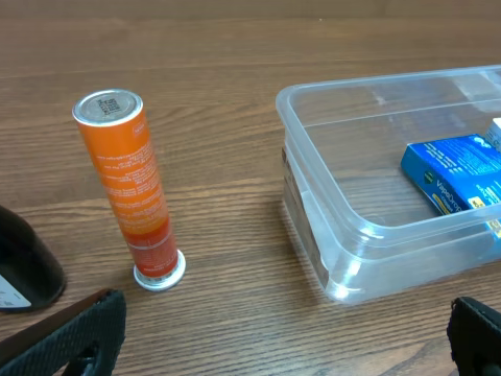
Which edge of the photo, left or right, is the bottle located at column 7, row 276 farther from?
A. left
B. right
Answer:
B. right
For someone behind the camera facing the same way, is the container located at column 376, row 240 on their left-hand side?
A. yes
B. no
Answer:
B. no
To tow the bottle located at column 7, row 276 toward the nearer side edge of the picture, do you pull it right?
A. yes
B. no
Answer:
B. no
